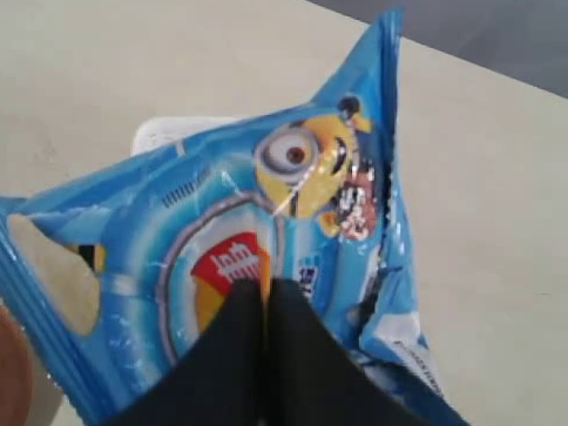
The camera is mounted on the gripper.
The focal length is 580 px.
<question>What distance separates the point at (426, 135) from the camera?</question>
<answer>473 mm</answer>
<question>How far does the camera sit from the blue snack bag at pixel (229, 213)?</question>
<answer>138 mm</answer>
<question>What is the distance between the camera and the point at (541, 347)?</question>
<answer>440 mm</answer>
<question>Which one is farther, camera-wise: the point at (1, 380) or the point at (513, 414)?</question>
<answer>the point at (513, 414)</answer>
<question>Is it the point at (203, 269) or the point at (20, 404) that's closer to the camera?</question>
<answer>the point at (203, 269)</answer>
